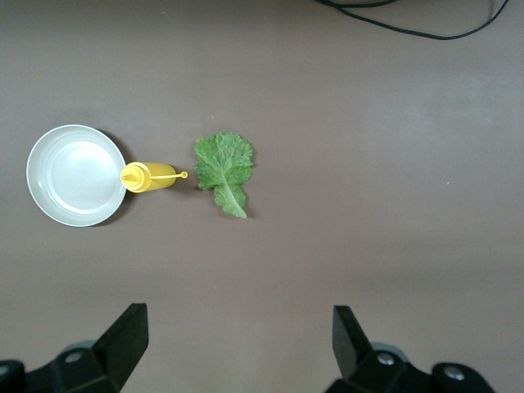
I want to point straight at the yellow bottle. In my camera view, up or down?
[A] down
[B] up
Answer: B
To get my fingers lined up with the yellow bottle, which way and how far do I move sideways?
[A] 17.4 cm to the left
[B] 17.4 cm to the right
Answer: A
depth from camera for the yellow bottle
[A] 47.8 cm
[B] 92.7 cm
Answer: A
